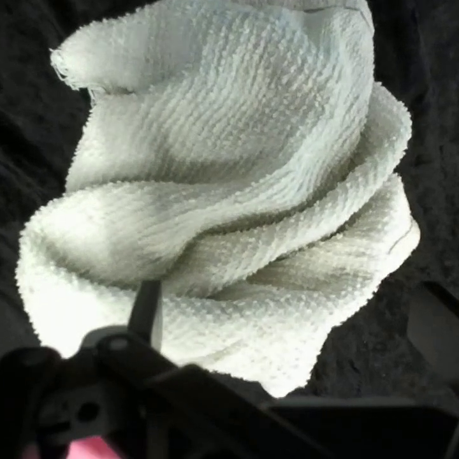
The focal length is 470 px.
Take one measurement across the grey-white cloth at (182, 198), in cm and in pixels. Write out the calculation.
True span ≈ 17.6 cm
Edge pixels: (57, 198), (406, 198)
Span in pixels = 406 - 57 = 349 px
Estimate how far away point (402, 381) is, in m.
0.34
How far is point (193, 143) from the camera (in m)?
0.20
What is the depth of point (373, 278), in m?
0.22
